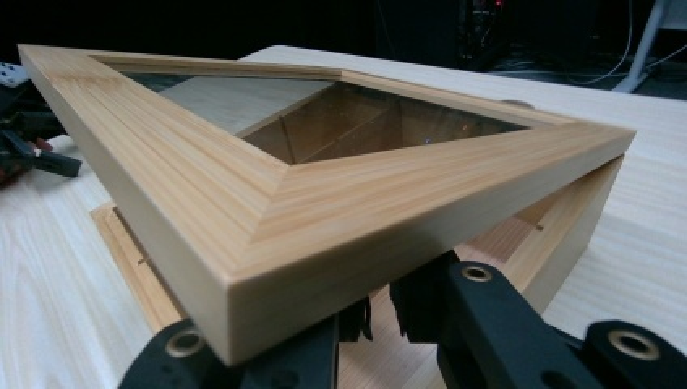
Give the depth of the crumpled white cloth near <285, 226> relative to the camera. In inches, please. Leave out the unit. Not in view
What's the distance from my viewpoint to the surface at <135, 256>? In inches, please. Leave out the unit. 7.4
Estimate depth: the box wall near <566, 235>. In inches, please. Leave out the unit. 6.2
Between the surface at <533, 49> and the surface at <70, 308>, how far is it? In inches, please. Leave out the unit. 95.6
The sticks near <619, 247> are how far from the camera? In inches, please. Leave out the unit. Can't see any sticks
